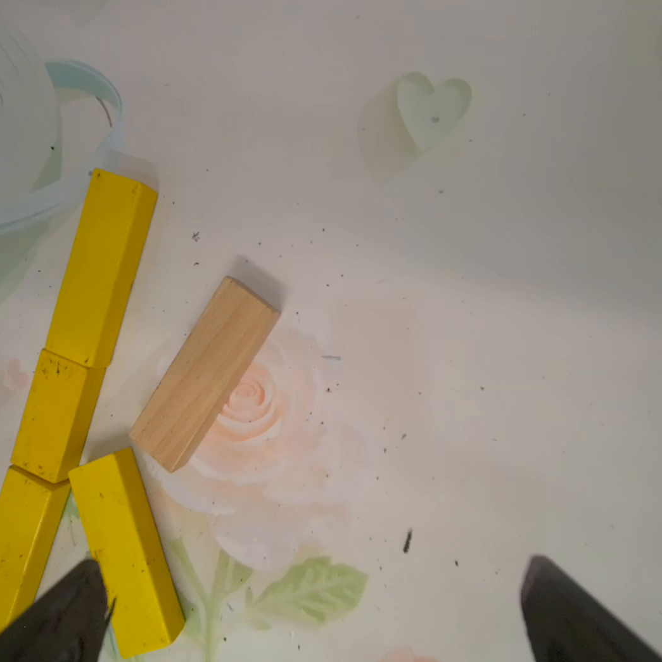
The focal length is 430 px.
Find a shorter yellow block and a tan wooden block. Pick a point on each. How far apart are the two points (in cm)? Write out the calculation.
Shorter yellow block: pixel (109, 492), depth: about 21.4 cm
Tan wooden block: pixel (228, 336), depth: about 20.7 cm
Gap across the image: about 9.5 cm
Depth gap = 21.4 - 20.7 = 0.7 cm
Straight-line distance = sqrt(gap across the image^2 + depth gap^2) = sqrt(9.5^2 + 0.7^2) = 9.5 cm
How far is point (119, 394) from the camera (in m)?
0.232
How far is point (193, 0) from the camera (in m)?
0.229
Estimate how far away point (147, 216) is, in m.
0.226
